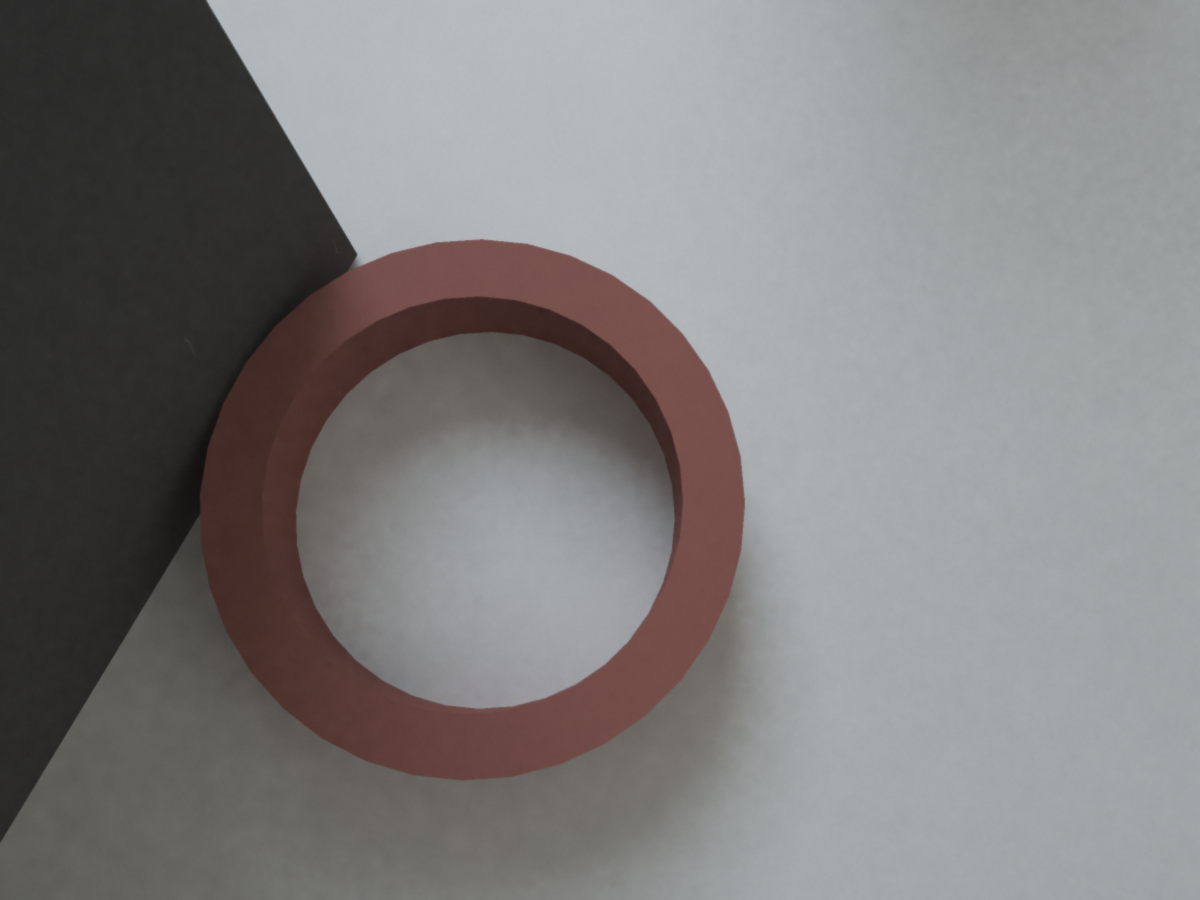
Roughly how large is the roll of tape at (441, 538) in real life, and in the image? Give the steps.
Actual size ≈ 9.8 cm
Opposite edges: (278, 702), (665, 316)
Size in pixels = √((665 − 278)² + (702 − 316)²) = 547 px
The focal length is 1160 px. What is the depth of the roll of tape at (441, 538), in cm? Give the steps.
Depth = focal length × actual size / size in pixels = 1160 × 9.8 / 547 = 20.8 cm
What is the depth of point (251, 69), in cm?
25.1
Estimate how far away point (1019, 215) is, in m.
0.245
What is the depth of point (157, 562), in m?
0.226
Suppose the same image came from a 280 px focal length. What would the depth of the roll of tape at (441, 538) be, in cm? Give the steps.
Depth = focal length × actual size / size in pixels = 280 × 9.8 / 547 = 5.0 cm
